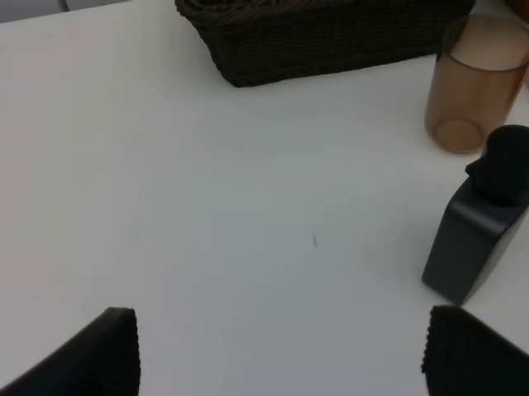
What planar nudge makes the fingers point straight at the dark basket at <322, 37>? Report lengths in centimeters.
4.7 cm to the right; 3.3 cm up
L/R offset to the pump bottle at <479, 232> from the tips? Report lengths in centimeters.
11.4 cm to the right
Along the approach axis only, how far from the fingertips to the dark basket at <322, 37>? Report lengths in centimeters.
37.8 cm
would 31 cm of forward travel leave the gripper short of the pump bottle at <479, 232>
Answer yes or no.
no
